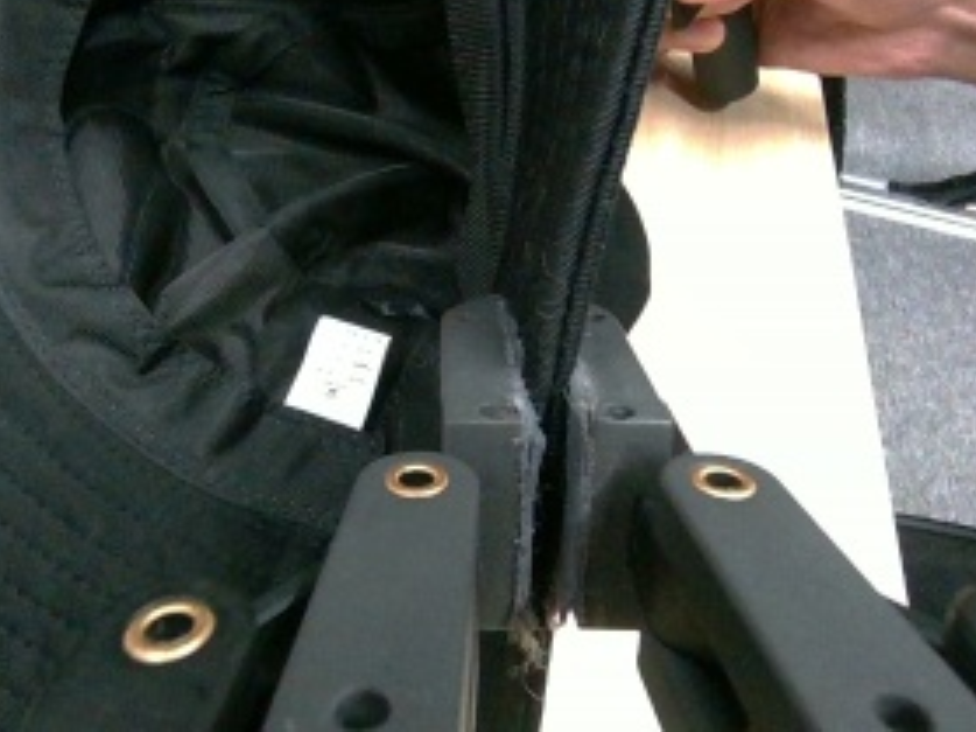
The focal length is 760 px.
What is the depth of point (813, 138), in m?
0.308
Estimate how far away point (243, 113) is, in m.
0.250
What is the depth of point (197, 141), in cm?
24.5
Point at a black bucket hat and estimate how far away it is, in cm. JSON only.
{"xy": [131, 127], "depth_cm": 24.1}
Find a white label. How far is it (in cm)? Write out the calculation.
Location: (334, 390)
Endpoints: (306, 361), (376, 384)
Span in pixels = sqrt((376 - 306)**2 + (384 - 361)**2) = 74 px
True span ~ 2.1 cm
Distance from the camera = focal length * true span / span in pixels = 760 * 2.1 / 74 = 21.6 cm
